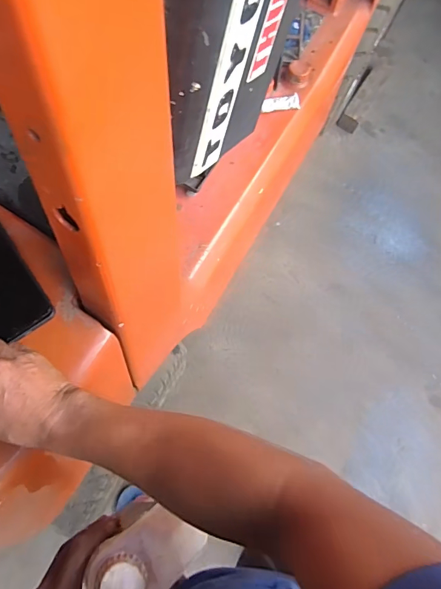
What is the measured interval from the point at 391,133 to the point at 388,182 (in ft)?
0.807

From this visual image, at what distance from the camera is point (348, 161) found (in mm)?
1625

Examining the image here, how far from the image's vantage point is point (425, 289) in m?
1.499

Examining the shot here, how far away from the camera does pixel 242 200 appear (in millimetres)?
927

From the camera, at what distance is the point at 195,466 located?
1.184 feet

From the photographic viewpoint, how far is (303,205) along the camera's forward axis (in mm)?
1556

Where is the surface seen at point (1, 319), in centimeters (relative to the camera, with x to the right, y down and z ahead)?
(-27.1, 2.8, 49.8)

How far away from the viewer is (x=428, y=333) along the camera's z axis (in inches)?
57.56

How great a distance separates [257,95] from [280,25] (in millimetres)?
110

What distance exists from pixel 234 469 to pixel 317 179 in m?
1.435

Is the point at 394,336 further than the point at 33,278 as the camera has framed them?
Yes

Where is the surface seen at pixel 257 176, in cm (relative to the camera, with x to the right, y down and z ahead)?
(9.0, -28.8, 94.8)

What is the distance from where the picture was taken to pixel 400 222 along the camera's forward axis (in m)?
1.586

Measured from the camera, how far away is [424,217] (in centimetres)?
157.6

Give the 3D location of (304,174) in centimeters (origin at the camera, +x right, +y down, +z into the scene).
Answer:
(33.5, -48.7, 157.9)

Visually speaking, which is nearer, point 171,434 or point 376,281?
point 171,434

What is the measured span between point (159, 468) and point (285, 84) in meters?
0.966

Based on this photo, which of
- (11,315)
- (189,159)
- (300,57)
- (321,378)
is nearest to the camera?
(11,315)

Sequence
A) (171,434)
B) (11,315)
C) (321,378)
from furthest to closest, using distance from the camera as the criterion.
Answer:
1. (321,378)
2. (11,315)
3. (171,434)

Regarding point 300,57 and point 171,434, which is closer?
point 171,434

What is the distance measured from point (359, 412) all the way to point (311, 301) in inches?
14.77

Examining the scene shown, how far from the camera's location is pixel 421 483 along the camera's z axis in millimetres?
1346

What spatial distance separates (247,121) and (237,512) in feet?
1.773
